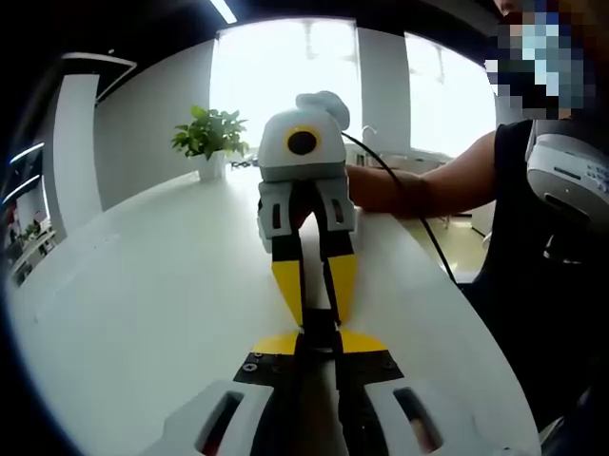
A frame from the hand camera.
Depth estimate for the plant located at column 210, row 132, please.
That's 69.0 cm.
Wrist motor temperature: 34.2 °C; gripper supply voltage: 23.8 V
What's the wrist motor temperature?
The wrist motor temperature is 34.2 °C.
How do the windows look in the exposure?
The windows are overexposed and look almost pure white.
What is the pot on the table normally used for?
Holding a plant
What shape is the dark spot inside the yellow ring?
Round, like a circle
